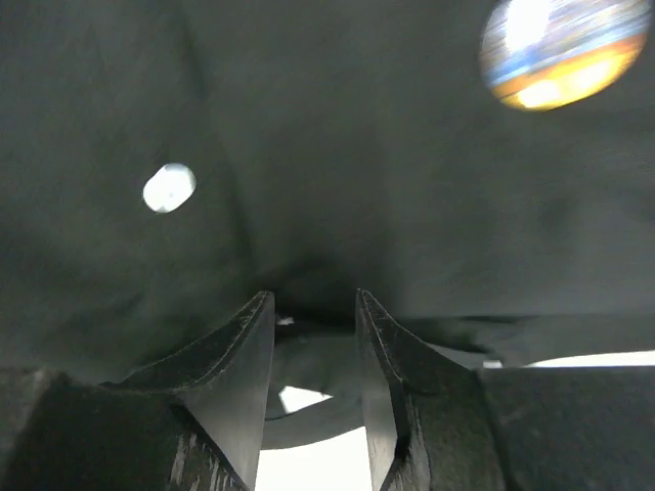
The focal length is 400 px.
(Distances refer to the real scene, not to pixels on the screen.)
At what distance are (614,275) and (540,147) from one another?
0.073 metres

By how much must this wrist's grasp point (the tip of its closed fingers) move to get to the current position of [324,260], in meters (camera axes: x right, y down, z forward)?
(0.004, -0.014, 0.021)

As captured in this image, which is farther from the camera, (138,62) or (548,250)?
(548,250)

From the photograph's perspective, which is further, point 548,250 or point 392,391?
point 548,250

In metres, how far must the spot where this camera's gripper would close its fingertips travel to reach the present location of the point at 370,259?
0.036

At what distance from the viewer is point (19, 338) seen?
0.541 feet

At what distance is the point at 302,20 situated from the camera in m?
0.136

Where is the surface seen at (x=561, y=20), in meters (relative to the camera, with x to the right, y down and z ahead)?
(0.083, -0.081, 0.142)

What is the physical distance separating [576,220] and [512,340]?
6.4 cm

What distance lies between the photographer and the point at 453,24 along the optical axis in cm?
14.0

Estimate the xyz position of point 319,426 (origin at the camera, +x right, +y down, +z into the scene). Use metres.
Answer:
(-0.005, 0.091, 0.203)

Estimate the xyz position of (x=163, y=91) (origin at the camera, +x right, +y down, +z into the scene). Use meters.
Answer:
(-0.059, -0.055, 0.141)

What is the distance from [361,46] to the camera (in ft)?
0.461

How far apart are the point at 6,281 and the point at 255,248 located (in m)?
0.098

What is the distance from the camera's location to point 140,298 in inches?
6.74

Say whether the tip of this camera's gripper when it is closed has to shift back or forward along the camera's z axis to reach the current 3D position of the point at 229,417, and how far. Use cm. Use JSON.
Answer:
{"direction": "back", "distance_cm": 6.6}

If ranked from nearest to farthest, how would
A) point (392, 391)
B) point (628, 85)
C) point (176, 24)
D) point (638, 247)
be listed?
point (392, 391) < point (176, 24) < point (628, 85) < point (638, 247)

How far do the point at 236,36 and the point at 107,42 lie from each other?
4.3 cm

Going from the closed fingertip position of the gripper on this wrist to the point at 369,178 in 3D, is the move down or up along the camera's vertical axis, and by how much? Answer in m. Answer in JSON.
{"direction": "up", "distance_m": 0.047}

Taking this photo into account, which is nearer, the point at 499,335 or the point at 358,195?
the point at 358,195

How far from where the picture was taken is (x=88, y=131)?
0.143 meters

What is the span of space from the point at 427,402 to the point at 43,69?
15.8cm

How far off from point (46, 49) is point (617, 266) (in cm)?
24.1

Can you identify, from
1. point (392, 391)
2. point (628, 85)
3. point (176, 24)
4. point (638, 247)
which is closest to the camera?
point (392, 391)

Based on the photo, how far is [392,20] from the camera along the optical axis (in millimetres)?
138

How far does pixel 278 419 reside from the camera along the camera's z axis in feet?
0.639

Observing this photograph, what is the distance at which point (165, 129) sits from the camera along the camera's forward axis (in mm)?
147
